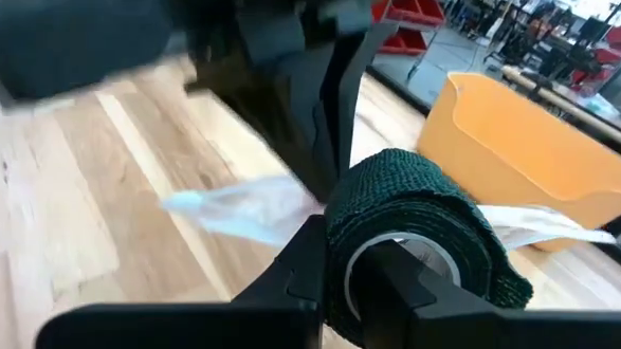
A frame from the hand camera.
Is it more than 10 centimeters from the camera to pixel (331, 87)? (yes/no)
yes

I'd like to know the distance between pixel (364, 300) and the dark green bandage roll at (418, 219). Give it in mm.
25

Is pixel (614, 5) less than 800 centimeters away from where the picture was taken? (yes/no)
yes

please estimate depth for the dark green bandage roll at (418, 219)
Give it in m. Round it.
0.09

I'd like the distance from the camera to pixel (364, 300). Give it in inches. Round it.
3

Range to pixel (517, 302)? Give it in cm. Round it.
9

